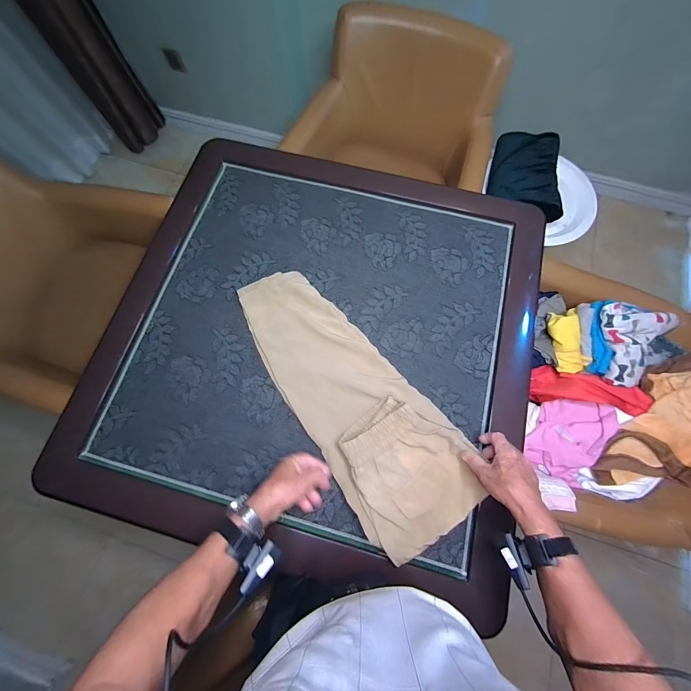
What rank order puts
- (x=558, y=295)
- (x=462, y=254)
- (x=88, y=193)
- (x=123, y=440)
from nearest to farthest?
(x=123, y=440) < (x=462, y=254) < (x=558, y=295) < (x=88, y=193)

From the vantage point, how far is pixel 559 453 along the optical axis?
771 mm

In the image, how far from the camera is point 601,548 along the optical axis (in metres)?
1.350

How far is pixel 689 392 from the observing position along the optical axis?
72.5cm

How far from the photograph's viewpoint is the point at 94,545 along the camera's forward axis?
1.114 m

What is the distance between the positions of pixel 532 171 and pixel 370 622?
121.8 cm

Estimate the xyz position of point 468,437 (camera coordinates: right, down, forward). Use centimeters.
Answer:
(25.5, 19.0, 60.6)

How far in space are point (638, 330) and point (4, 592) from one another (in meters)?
2.106

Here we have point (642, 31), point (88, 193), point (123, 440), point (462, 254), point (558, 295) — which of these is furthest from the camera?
point (642, 31)

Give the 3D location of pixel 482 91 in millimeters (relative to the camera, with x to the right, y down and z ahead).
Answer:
(441, -818, 945)

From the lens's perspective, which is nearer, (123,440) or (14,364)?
(123,440)

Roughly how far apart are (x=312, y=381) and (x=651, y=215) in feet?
6.273

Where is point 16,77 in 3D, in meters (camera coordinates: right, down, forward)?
(-1.553, -1.263, 1.386)

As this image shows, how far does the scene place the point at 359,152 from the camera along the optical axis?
1.147 m

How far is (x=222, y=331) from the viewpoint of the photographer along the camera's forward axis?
67.6 centimetres

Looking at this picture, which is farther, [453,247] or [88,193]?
[88,193]

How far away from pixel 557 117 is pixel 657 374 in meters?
1.492

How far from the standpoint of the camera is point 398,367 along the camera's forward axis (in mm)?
650

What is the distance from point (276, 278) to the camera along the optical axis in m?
0.695

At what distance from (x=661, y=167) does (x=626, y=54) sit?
546mm

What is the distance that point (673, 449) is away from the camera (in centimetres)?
67.8

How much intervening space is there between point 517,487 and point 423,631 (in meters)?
0.250

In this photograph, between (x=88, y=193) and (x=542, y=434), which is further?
(x=88, y=193)
